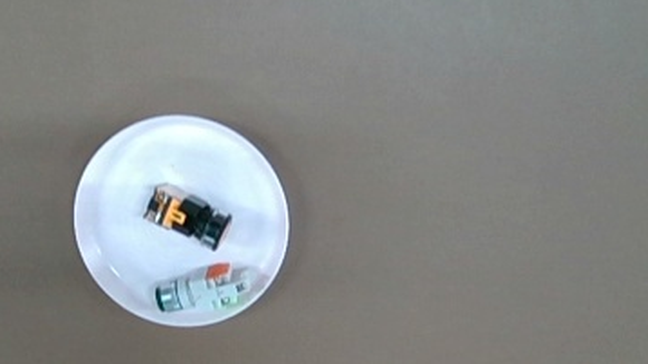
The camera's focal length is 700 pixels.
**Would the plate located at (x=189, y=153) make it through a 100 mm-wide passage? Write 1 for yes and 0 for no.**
0

